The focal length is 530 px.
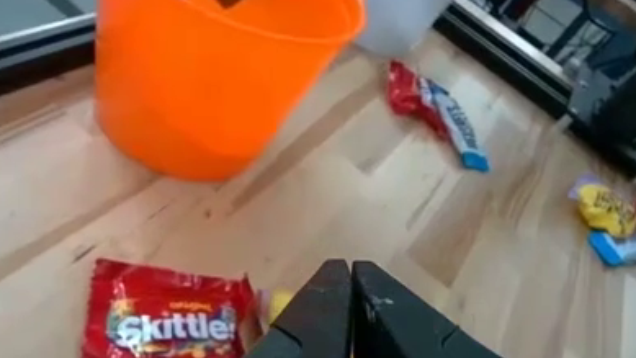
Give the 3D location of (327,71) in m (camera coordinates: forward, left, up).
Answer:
(0.476, -0.008, 0.096)

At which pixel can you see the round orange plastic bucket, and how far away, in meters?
(208,31), 0.231 meters

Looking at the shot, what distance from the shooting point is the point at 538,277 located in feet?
1.328

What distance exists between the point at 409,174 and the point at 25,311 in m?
0.289

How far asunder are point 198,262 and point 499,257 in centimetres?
23.4

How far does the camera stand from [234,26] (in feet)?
0.748

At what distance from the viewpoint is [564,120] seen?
2.043ft

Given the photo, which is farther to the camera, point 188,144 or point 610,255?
point 610,255

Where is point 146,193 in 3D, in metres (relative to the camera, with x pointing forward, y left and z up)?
(0.294, 0.096, -0.008)

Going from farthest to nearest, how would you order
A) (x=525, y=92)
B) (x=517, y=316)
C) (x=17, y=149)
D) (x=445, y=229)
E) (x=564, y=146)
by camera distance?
1. (x=525, y=92)
2. (x=564, y=146)
3. (x=445, y=229)
4. (x=517, y=316)
5. (x=17, y=149)

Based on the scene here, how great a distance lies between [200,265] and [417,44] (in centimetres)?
41.9

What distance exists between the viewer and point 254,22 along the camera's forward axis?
365mm

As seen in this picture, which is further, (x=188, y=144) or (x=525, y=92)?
(x=525, y=92)

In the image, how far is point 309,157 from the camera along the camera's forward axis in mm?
380

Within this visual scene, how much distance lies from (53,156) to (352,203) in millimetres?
189

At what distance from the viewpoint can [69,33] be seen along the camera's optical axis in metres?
0.333

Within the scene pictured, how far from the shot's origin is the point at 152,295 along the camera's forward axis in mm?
245

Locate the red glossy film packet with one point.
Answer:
[169, 342]

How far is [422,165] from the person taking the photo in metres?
0.438
